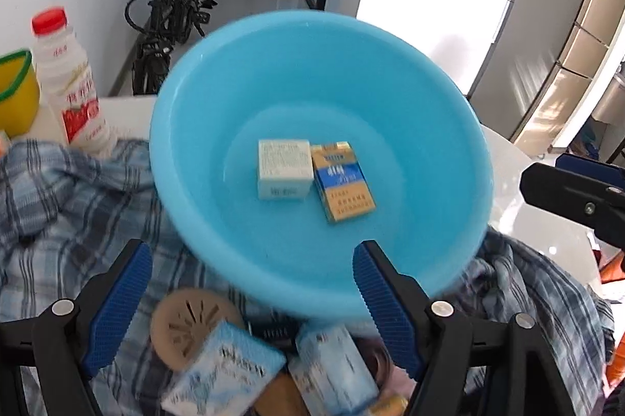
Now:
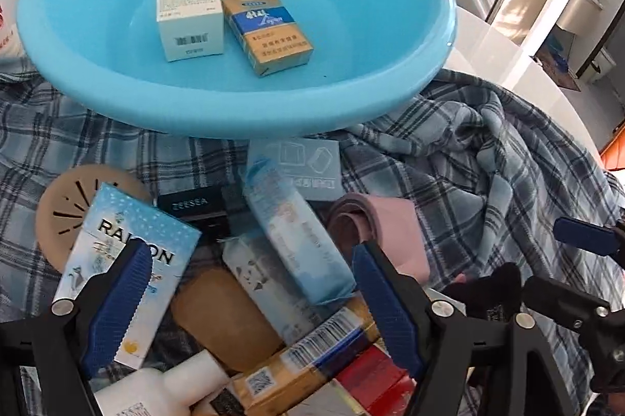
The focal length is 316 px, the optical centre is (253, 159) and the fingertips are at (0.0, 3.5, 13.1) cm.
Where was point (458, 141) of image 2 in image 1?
[471, 290]
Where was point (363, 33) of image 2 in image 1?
[417, 198]
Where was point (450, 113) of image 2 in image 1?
[468, 271]
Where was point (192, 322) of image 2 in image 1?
[263, 407]
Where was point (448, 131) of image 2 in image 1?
[464, 285]
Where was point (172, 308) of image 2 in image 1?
[255, 401]
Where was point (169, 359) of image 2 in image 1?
out of view
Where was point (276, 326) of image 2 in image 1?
[313, 415]
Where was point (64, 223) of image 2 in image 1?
[177, 333]
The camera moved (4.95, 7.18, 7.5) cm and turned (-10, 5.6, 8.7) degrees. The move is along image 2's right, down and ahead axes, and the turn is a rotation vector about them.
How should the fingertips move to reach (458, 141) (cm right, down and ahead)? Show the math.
Match in image 1: (471, 290)
Lens distortion: too large to triangulate
Depth by eye: about 22.5 cm
Right of the camera: about 17.3 cm
Down from the camera: about -1.5 cm
Offset = (right, down, depth) - fingertips = (17.3, -1.5, 22.5) - (0.0, 3.5, 13.1) = (17.3, -5.0, 9.4) cm
Between the fingers? no
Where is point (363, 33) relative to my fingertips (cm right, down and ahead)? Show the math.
Match in image 1: (417, 198)
Lens distortion: too large to triangulate
Depth by eye: about 25.2 cm
Right of the camera: about 9.8 cm
Down from the camera: about -11.2 cm
Offset = (right, down, depth) - fingertips = (9.8, -11.2, 25.2) - (0.0, 3.5, 13.1) = (9.8, -14.7, 12.1) cm
Between the fingers? no
